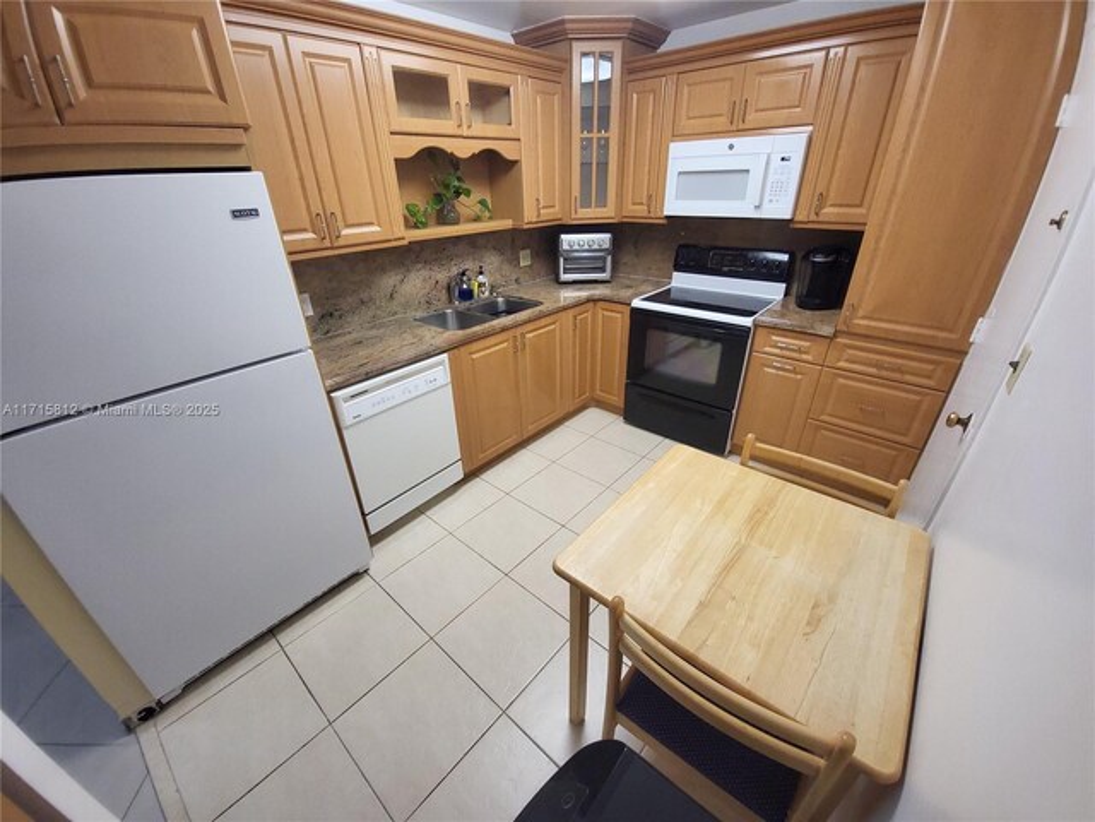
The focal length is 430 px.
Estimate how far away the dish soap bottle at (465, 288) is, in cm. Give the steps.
Opposite edges: (465, 268), (465, 302)
Real size: about 21.2 cm
Size in the image = 302 - 268 = 34 px
Distance from the camera = focal length * real size / size in the image = 430 * 21.2 / 34 = 268.1 cm
